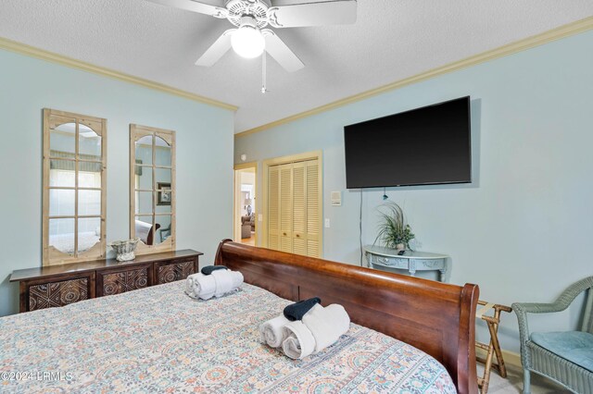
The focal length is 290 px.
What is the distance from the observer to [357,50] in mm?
2428

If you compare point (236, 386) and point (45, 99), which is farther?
point (45, 99)

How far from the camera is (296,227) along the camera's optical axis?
167 inches

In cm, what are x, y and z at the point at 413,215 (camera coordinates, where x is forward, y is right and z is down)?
(297, 122, 20)

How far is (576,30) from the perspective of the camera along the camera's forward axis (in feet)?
6.89

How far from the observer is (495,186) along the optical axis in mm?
2453

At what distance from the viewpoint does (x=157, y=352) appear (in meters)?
1.23

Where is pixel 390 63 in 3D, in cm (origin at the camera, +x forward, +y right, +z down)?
(266, 88, -125)

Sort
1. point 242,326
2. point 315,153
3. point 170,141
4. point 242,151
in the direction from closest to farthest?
point 242,326 < point 170,141 < point 315,153 < point 242,151

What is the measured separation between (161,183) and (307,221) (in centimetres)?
195

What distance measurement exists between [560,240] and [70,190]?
13.6ft

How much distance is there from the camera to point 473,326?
4.00 ft

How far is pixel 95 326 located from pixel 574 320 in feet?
10.3

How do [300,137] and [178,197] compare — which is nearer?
[178,197]

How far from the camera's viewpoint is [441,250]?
2.76m

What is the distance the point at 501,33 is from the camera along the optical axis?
2.20 meters

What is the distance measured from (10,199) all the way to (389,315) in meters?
3.07

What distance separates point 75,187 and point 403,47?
3.20 meters

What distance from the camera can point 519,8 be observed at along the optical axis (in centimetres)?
192

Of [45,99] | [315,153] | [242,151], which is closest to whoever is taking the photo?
[45,99]

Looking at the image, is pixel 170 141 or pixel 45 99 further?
pixel 170 141

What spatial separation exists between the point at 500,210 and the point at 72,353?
299 cm

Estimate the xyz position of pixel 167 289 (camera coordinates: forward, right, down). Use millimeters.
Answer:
(2104, -952, 679)
